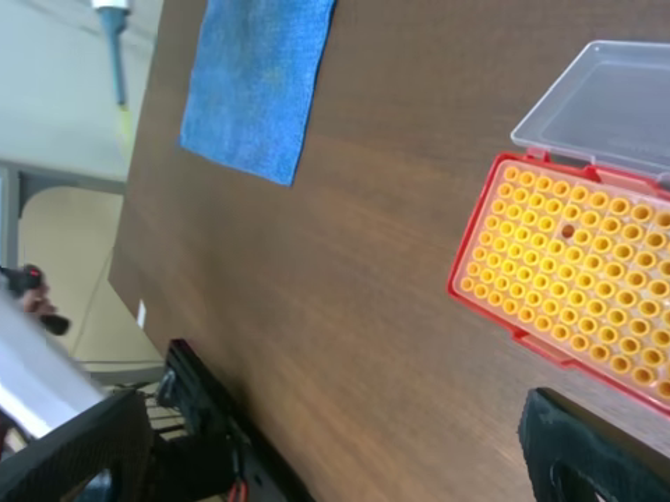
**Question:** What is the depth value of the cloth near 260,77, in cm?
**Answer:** Close to 53.2 cm.

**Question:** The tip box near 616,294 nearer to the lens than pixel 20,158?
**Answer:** Yes

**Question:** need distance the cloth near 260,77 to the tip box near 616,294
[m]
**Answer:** About 0.450 m, straight-line.

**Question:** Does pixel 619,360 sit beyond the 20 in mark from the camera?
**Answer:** No

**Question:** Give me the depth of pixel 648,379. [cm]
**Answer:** It's 19.0 cm away.

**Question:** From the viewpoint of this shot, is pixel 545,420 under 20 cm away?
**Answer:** Yes

